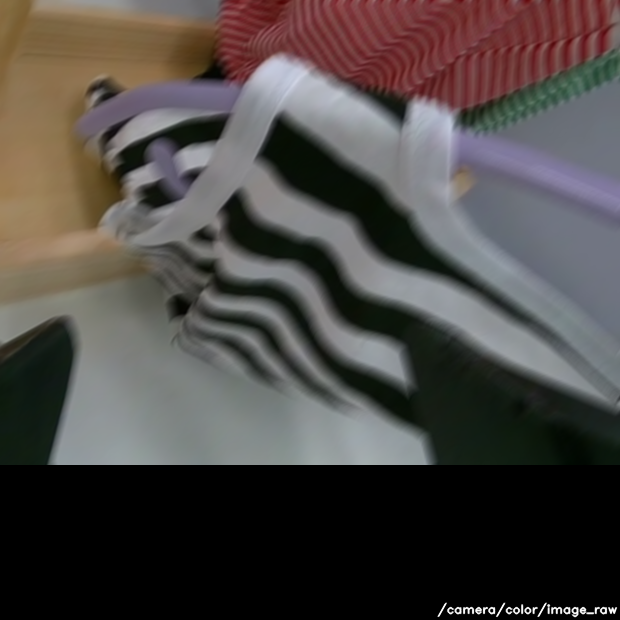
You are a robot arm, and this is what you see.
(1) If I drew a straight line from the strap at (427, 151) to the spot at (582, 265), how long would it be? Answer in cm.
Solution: roughly 67.4 centimeters
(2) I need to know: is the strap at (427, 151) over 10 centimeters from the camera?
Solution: yes
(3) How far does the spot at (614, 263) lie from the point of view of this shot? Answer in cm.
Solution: roughly 72.7 centimeters
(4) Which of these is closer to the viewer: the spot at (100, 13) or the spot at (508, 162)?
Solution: the spot at (508, 162)
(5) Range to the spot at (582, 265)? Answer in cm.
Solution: roughly 74.9 centimeters
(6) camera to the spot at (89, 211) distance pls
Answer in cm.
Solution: roughly 41.8 centimeters
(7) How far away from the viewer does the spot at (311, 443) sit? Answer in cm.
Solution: roughly 42.2 centimeters
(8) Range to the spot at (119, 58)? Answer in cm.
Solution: roughly 52.8 centimeters
